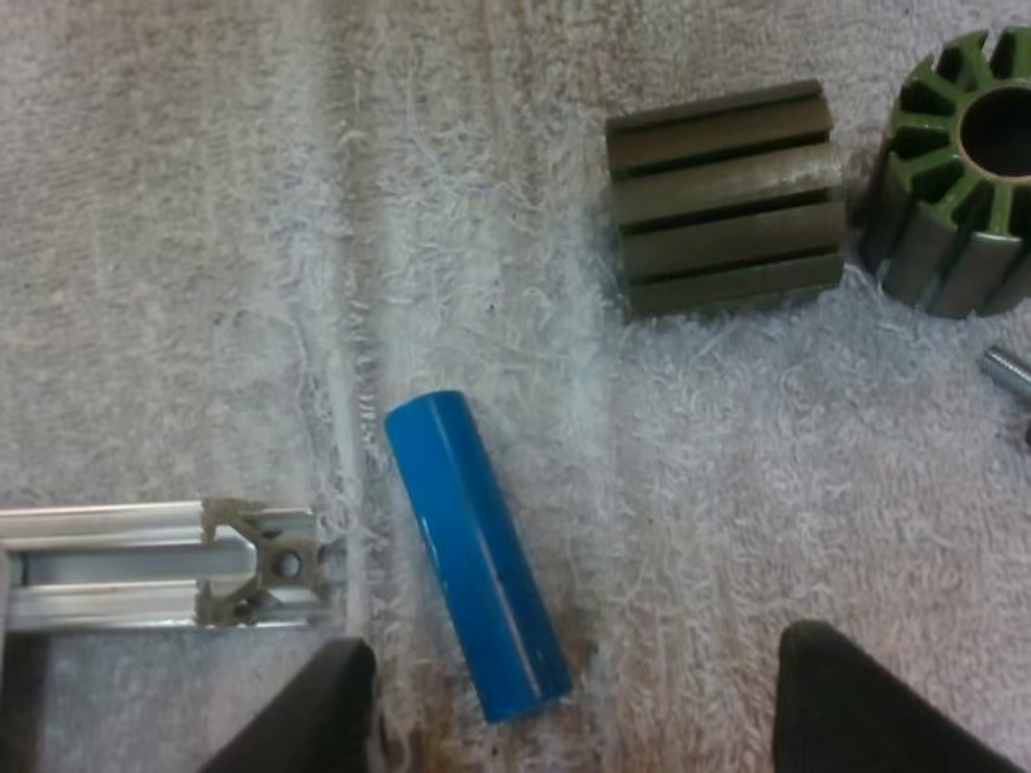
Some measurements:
distant one of the fuzzy mat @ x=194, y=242, the metal rail: the fuzzy mat
longest extent of the smooth blue cylinder: 7 cm
the smooth blue cylinder measured width: 2 cm
Euclidean distance the fuzzy mat to the smooth blue cylinder @ x=474, y=556: 11 cm
